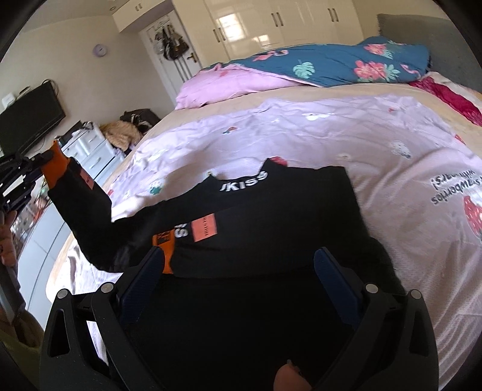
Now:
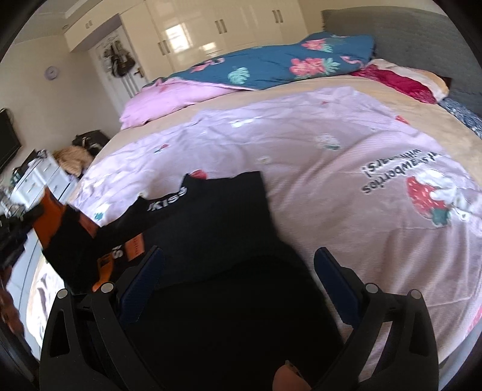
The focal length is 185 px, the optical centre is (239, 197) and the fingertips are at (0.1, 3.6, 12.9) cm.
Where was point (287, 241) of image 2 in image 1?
[375, 238]
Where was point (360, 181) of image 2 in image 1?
[430, 192]
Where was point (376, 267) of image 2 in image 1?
[441, 272]
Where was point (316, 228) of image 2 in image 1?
[396, 229]
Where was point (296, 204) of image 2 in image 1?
[379, 204]
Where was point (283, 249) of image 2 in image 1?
[372, 245]
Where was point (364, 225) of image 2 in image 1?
[433, 233]
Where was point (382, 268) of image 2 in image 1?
[445, 274]
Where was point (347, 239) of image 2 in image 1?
[421, 243]
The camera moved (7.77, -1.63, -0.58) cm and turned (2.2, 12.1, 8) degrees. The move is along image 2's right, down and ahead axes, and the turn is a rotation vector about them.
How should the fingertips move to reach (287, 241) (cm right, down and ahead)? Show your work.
Match in image 1: (375, 238)
Lens distortion: too large to triangulate
Depth by eye ≈ 23.0 cm
Right of the camera ≈ 6.3 cm
Down from the camera ≈ 5.7 cm
Offset = (right, down, depth) - fingertips = (6.3, 5.7, 23.0) - (0.1, 3.6, 12.9) = (6.2, 2.1, 10.1) cm
Between the fingers? no
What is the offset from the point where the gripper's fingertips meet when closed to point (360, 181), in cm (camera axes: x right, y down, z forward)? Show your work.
Match in image 1: (430, 192)
Lens distortion: too large to triangulate
Depth by eye ≈ 26.1 cm
Right of the camera ≈ 20.2 cm
Down from the camera ≈ -2.7 cm
Offset = (right, down, depth) - fingertips = (20.2, -2.7, 26.1) - (0.1, 3.6, 12.9) = (20.1, -6.3, 13.2) cm
Between the fingers? no
